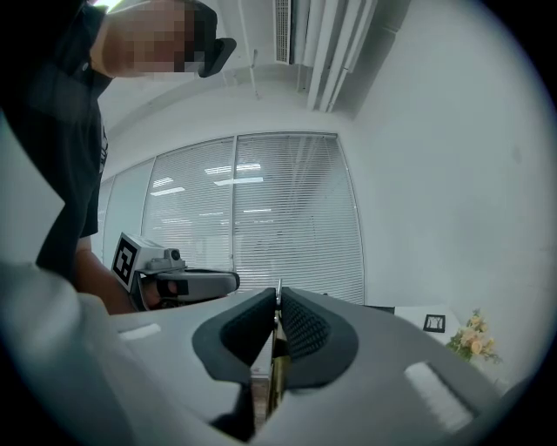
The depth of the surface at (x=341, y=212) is 44.0 inches.
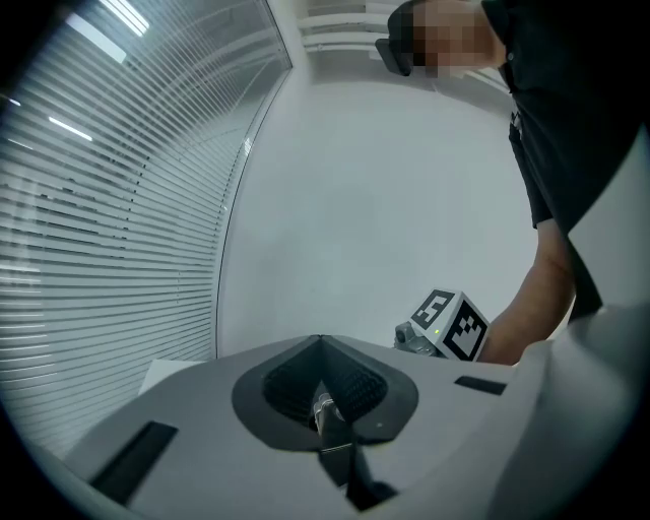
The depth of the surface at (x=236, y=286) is 25.1 inches.
